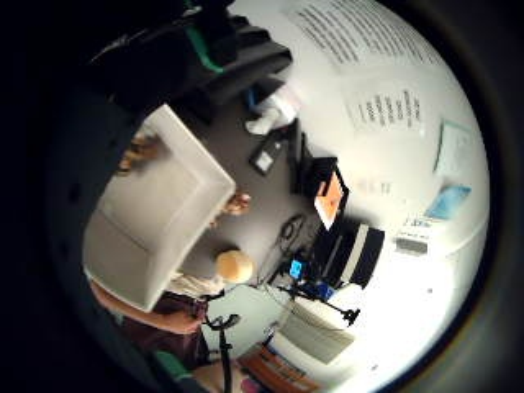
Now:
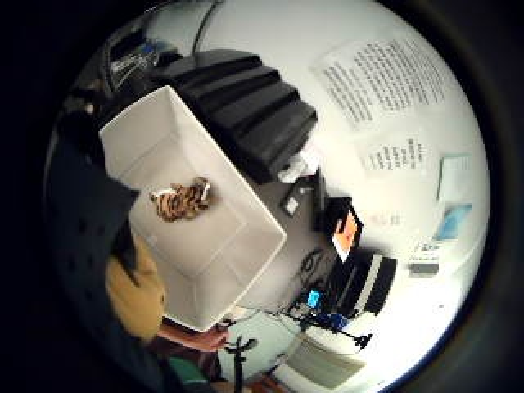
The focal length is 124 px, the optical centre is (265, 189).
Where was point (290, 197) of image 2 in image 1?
[262, 151]
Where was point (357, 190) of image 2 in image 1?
[343, 146]
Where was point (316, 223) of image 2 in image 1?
[296, 185]
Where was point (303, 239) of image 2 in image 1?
[281, 202]
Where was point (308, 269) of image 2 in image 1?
[288, 236]
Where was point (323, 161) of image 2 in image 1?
[302, 111]
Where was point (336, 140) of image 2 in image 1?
[316, 84]
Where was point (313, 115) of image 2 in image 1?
[285, 53]
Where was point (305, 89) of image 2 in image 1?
[277, 30]
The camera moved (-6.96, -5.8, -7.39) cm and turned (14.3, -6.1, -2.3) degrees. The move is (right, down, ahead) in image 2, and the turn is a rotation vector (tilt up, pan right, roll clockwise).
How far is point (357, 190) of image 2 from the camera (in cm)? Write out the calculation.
Match in image 1: (343, 146)
Lens distortion: too large to triangulate
Depth by eye ≈ 54.6 cm
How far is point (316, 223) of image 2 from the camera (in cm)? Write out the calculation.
Match in image 1: (296, 185)
Lens distortion: small
Without the rotation = (296, 185) rotated by (-14.3, 6.1, 2.3) degrees = (311, 218)
Parallax in x = 311 − 316 = -5 px, too small to triangulate
Depth by eye ≈ 61.5 cm
